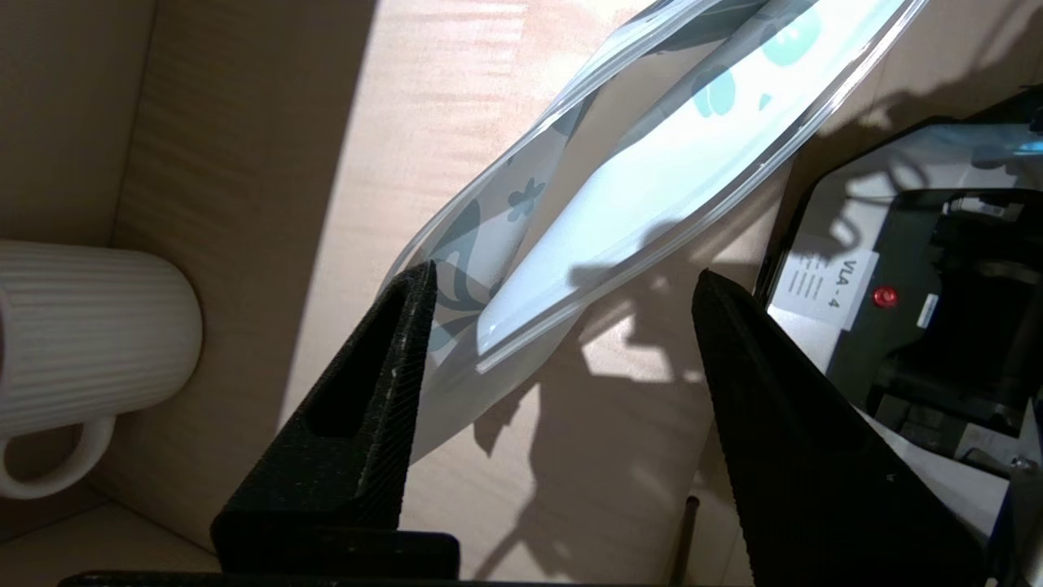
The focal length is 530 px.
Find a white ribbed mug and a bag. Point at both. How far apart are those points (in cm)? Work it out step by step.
White ribbed mug: pixel (82, 326), depth ≈ 24.0 cm
Bag: pixel (652, 164), depth ≈ 13.0 cm
Gap in the image plane ≈ 23.5 cm
Depth gap = 24.0 - 13.0 = 11.0 cm
Distance = √(gap in the image plane² + depth gap²) = √(23.5² + 11.0²) = 25.9 cm
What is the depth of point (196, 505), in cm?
30.9
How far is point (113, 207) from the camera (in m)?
0.321
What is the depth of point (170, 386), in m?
0.294
